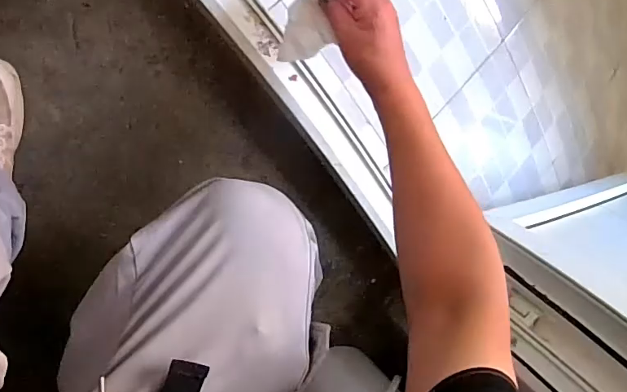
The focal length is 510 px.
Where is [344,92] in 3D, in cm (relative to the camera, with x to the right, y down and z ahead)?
(4.6, -14.0, 68.5)

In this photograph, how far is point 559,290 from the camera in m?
0.648

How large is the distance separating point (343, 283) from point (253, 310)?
0.431m

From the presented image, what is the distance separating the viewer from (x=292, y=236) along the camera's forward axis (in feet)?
1.332

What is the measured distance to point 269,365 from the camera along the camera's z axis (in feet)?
1.240

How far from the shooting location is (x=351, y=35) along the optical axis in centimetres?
47.3

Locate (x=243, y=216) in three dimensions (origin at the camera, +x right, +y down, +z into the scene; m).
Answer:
(-0.054, 0.016, 0.388)

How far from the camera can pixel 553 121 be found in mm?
927

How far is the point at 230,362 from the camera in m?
0.356

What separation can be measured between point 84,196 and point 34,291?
161 millimetres

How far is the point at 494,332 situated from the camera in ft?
1.225

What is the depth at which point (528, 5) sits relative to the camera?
2.660 ft

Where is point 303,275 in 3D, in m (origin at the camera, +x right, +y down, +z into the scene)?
(-0.007, 0.065, 0.412)

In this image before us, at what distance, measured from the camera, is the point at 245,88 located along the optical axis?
2.124 ft
